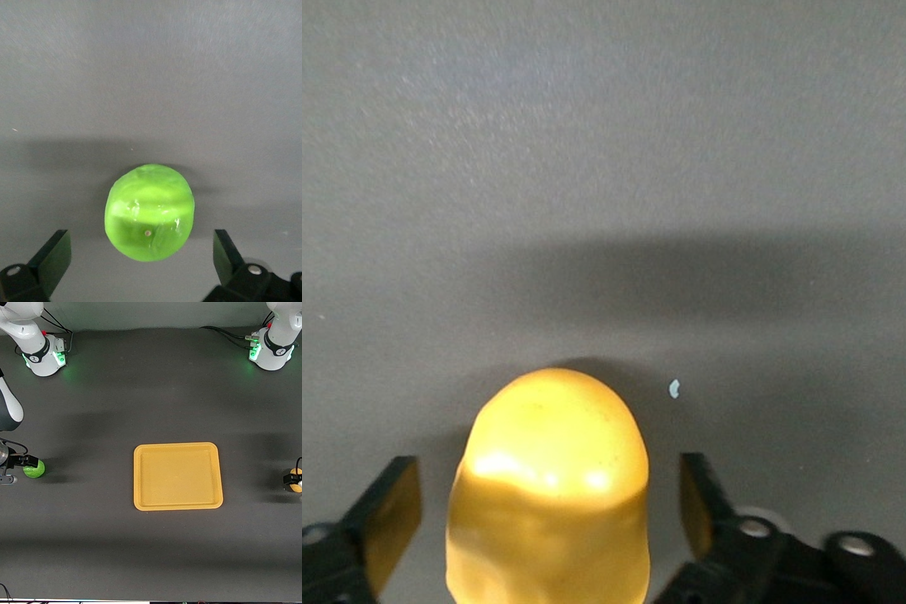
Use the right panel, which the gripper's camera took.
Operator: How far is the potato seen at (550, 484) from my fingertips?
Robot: ~3.4 cm
